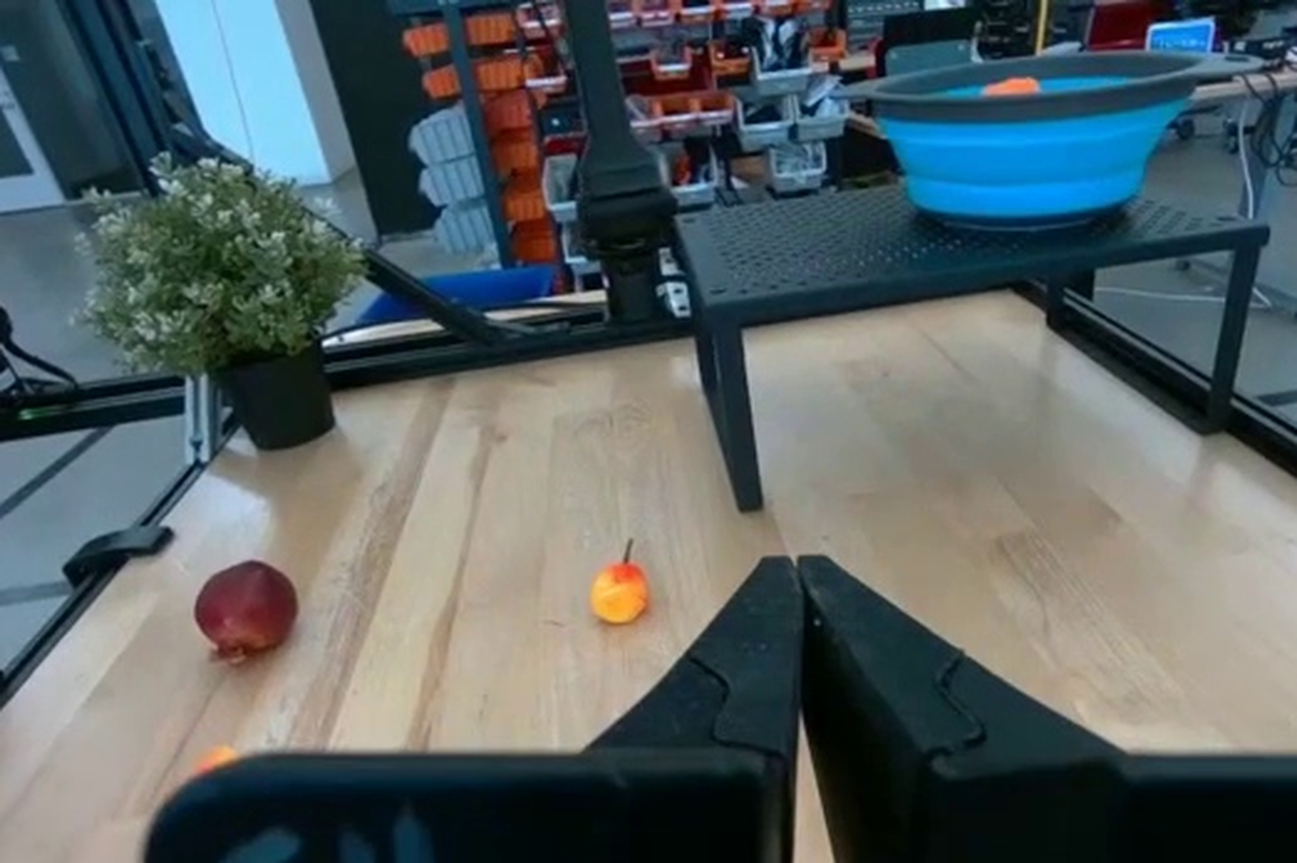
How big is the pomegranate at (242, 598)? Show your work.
Physical size: about 4.7 cm
Edge pixels: (231, 566), (262, 650)
Size in pixels = sqrt((262 - 231)^2 + (650 - 566)^2) = 90 px
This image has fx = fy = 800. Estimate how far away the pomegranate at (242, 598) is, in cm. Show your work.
Distance = focal length * physical size / size in pixels = 800 * 4.7 / 90 = 41.8 cm
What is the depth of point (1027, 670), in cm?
35.8
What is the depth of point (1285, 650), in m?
0.350
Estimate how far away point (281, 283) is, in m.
0.562
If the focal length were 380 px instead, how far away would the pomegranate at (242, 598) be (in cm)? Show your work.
Distance = focal length * physical size / size in pixels = 380 * 4.7 / 90 = 19.8 cm
